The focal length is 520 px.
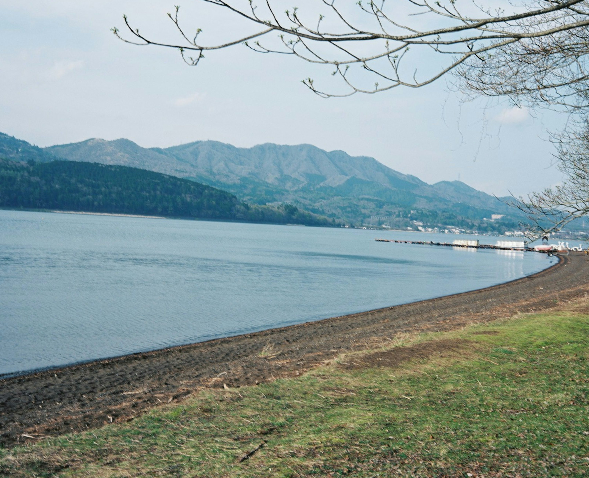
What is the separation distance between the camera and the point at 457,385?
841cm

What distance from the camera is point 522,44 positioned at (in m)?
5.38

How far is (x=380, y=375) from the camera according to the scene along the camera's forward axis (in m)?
9.45

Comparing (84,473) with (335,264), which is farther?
(335,264)

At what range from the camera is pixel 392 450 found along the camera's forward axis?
564cm

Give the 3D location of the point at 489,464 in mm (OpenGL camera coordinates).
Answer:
(1921, -2222, -5113)

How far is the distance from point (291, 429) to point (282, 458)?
102 cm

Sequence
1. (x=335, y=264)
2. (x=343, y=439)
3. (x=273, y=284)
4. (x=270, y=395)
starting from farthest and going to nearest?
(x=335, y=264), (x=273, y=284), (x=270, y=395), (x=343, y=439)

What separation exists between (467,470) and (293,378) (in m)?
4.93

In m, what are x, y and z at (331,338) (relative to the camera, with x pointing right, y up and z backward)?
(1.37, -3.67, -19.28)

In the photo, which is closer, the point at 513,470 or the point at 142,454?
the point at 513,470

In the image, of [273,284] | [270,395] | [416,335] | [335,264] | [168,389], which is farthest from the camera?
[335,264]

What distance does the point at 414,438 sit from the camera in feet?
19.6

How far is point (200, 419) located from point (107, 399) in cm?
525

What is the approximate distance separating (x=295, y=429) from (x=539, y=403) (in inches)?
133

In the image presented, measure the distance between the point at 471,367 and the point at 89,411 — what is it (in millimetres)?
7383

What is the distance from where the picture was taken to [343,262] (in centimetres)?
7003

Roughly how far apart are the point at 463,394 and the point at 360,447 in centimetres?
279

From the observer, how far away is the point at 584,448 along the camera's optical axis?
5.37 m

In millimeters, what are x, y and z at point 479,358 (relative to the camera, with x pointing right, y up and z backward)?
(3714, -2385, -10426)

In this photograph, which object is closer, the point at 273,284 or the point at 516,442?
the point at 516,442

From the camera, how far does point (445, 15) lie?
175 inches

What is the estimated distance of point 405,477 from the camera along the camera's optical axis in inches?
194
